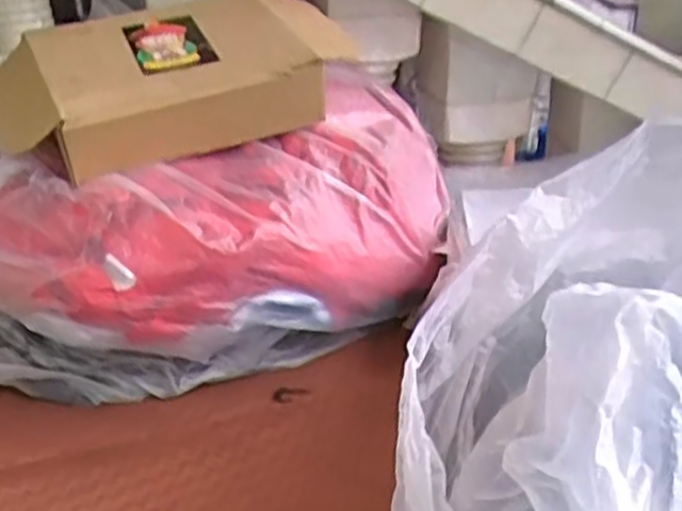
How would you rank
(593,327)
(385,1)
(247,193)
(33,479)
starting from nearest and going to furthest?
(593,327) < (33,479) < (247,193) < (385,1)

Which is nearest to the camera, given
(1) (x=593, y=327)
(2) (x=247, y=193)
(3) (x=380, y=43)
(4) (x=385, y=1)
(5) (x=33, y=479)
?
(1) (x=593, y=327)

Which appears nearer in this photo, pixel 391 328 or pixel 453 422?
pixel 453 422

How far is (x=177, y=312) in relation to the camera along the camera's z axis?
71.2cm

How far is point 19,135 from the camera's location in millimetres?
743

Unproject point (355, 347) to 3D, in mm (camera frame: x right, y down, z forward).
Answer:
(15, 100, 857)

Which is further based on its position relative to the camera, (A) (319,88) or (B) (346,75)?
(B) (346,75)

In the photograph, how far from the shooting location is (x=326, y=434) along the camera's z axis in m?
0.752

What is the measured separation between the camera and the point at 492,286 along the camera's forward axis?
23.16 inches

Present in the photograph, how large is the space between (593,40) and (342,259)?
55.6 cm

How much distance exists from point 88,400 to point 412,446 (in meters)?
0.388

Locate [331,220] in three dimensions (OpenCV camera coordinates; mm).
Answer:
(-9, -35, 794)

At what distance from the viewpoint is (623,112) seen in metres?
1.152

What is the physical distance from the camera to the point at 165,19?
86.6 cm

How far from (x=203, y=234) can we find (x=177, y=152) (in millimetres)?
113

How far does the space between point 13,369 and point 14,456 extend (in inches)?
3.74

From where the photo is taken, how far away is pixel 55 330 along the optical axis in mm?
723

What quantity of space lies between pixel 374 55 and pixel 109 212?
22.48 inches

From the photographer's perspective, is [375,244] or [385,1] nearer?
[375,244]

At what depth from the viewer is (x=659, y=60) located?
43.41 inches

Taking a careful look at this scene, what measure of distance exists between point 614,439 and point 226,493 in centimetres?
35.5

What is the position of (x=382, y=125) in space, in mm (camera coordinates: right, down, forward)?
(46, -149, 901)

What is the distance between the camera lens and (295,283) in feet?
2.523
